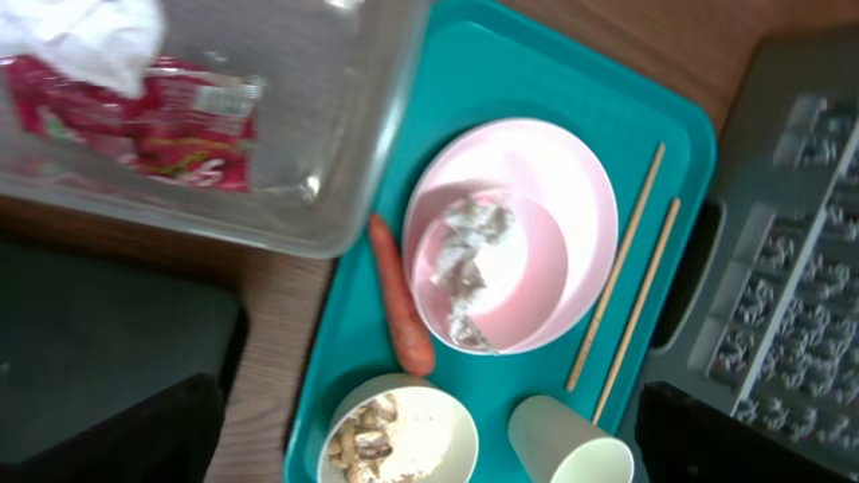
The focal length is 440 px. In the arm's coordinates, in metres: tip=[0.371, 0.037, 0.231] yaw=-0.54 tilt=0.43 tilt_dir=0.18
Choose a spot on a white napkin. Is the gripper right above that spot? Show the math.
White napkin: at (97, 38)
Spot straight below the gripper: (324, 233)
Error right in the image ≈ -0.117 m
Error up in the image ≈ 0.113 m
Image right, in the arm's axes = (cos(yaw), sin(yaw)) = (cos(-0.54), sin(-0.54)) = (0.858, -0.514)
Image up, in the arm's axes = (-sin(yaw), cos(yaw)) = (0.514, 0.858)
Move = error right * image right + error up * image up = -0.117 * (0.858, -0.514) + 0.113 * (0.514, 0.858) = (-0.042, 0.157) m
Goal = tip + move = (0.371, 0.037) + (-0.042, 0.157) = (0.329, 0.194) m
Length of the move = sqrt((-0.042)^2 + 0.157^2) = 0.163 m
Lined up (within 0.02 m)? 0.163 >= 0.02, so no
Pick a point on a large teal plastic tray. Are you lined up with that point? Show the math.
Large teal plastic tray: at (505, 69)
Spot straight below the gripper: (324, 233)
Error right in the image ≈ 0.139 m
Error up in the image ≈ 0.123 m
Image right, in the arm's axes = (cos(yaw), sin(yaw)) = (cos(-0.54), sin(-0.54)) = (0.858, -0.514)
Image up, in the arm's axes = (-sin(yaw), cos(yaw)) = (0.514, 0.858)
Move = error right * image right + error up * image up = 0.139 * (0.858, -0.514) + 0.123 * (0.514, 0.858) = (0.182, 0.034) m
Goal = tip + move = (0.371, 0.037) + (0.182, 0.034) = (0.553, 0.071) m
Length of the move = sqrt(0.182^2 + 0.034^2) = 0.185 m
Lined up (within 0.02 m)? 0.185 >= 0.02, so no
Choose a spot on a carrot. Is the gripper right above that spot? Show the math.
Carrot: at (410, 334)
Spot straight below the gripper: (324, 233)
Error right in the image ≈ 0.056 m
Error up in the image ≈ -0.072 m
Image right, in the arm's axes = (cos(yaw), sin(yaw)) = (cos(-0.54), sin(-0.54)) = (0.858, -0.514)
Image up, in the arm's axes = (-sin(yaw), cos(yaw)) = (0.514, 0.858)
Move = error right * image right + error up * image up = 0.056 * (0.858, -0.514) + (-0.072) * (0.514, 0.858) = (0.011, -0.091) m
Goal = tip + move = (0.371, 0.037) + (0.011, -0.091) = (0.382, -0.054) m
Length of the move = sqrt(0.011^2 + (-0.091)^2) = 0.092 m
Lined up (within 0.02 m)? 0.092 >= 0.02, so no
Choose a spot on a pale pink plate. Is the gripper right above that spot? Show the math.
Pale pink plate: at (524, 156)
Spot straight below the gripper: (324, 233)
Error right in the image ≈ 0.154 m
Error up in the image ≈ 0.057 m
Image right, in the arm's axes = (cos(yaw), sin(yaw)) = (cos(-0.54), sin(-0.54)) = (0.858, -0.514)
Image up, in the arm's axes = (-sin(yaw), cos(yaw)) = (0.514, 0.858)
Move = error right * image right + error up * image up = 0.154 * (0.858, -0.514) + 0.057 * (0.514, 0.858) = (0.161, -0.030) m
Goal = tip + move = (0.371, 0.037) + (0.161, -0.030) = (0.532, 0.007) m
Length of the move = sqrt(0.161^2 + (-0.030)^2) = 0.164 m
Lined up (within 0.02 m)? 0.164 >= 0.02, so no
